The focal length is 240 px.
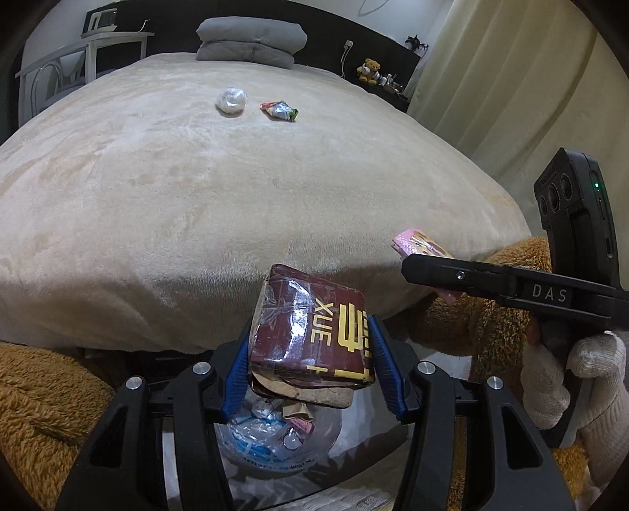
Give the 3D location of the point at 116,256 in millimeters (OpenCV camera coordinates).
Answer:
(-154, -5, 141)

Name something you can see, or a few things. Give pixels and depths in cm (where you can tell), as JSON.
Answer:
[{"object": "clear bag-lined bin", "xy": [275, 439]}, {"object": "crumpled wrapper", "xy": [279, 110], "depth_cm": 34.8}, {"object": "maroon pack", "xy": [314, 337], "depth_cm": 9.8}, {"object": "white wad", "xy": [231, 101], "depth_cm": 31.0}, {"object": "bed", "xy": [196, 196], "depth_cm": 19.1}]

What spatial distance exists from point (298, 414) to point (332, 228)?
0.426 meters

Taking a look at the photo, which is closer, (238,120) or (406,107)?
(238,120)

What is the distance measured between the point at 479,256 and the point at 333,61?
205.8 cm

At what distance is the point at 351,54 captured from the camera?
151.3 centimetres

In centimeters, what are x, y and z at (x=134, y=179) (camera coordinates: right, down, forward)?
(-16.7, -7.6, 16.8)

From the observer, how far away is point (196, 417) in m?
0.052

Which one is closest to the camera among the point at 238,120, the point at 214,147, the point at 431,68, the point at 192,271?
the point at 192,271

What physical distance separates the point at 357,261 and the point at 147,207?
204mm

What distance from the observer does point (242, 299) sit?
0.678 feet

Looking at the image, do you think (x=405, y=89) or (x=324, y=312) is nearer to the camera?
(x=324, y=312)

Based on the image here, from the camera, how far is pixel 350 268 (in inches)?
9.47

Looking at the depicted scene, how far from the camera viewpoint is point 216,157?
0.726ft

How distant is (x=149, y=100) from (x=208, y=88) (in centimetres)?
15.3

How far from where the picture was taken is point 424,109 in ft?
5.362

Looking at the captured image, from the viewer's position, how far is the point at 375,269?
0.850ft

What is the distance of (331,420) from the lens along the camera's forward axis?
1.358 ft
